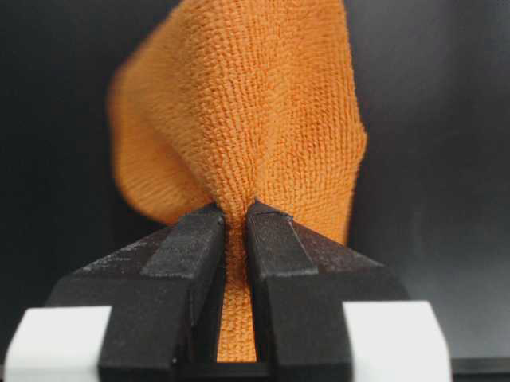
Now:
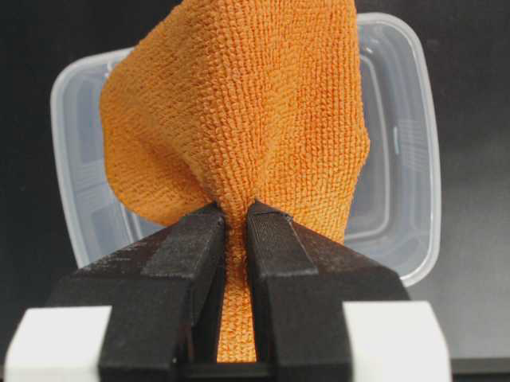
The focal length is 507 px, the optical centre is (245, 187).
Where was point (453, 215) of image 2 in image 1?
out of view
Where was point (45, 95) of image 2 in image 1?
out of view
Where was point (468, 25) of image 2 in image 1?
out of view
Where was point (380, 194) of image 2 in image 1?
out of view
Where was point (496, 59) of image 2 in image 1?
out of view
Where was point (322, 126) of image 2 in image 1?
moved
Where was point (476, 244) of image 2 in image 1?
out of view
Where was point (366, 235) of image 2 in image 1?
out of view
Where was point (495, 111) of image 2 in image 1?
out of view
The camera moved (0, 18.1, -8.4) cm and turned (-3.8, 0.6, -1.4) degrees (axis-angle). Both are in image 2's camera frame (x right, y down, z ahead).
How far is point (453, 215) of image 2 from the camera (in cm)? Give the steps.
Match in image 1: out of view, so can't triangulate
Depth by eye ≈ 30.4 cm
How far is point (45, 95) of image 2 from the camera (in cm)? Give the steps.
Match in image 1: out of view, so can't triangulate
Depth by eye ≈ 32.0 cm
